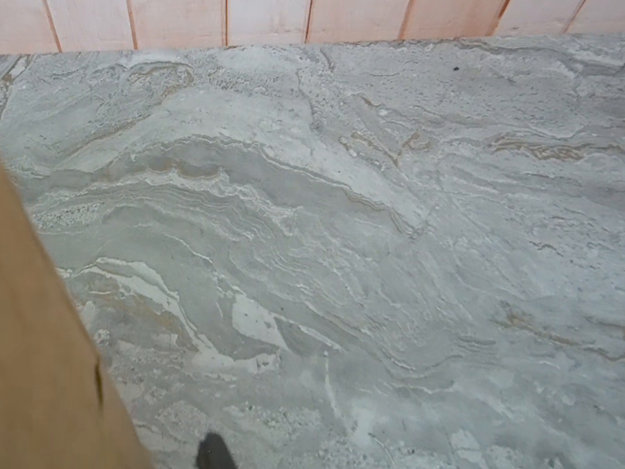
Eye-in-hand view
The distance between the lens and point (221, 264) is 28 centimetres.
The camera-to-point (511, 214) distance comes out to 33 centimetres.
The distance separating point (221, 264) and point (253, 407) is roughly 8 centimetres.
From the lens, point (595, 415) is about 28 centimetres away.
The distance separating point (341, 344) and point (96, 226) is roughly 16 centimetres.
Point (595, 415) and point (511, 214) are 10 centimetres apart.
